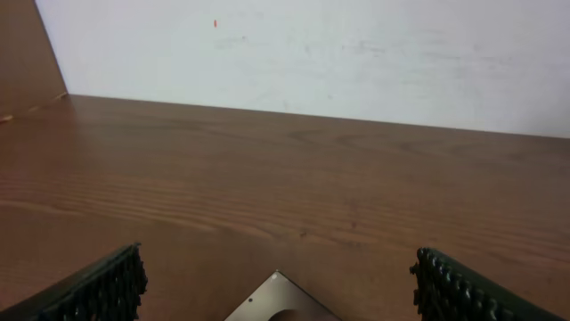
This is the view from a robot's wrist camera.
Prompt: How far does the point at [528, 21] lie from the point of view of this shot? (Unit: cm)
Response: Approximately 49.7 cm.

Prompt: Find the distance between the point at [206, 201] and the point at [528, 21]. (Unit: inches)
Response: I'd say 24.0 in.

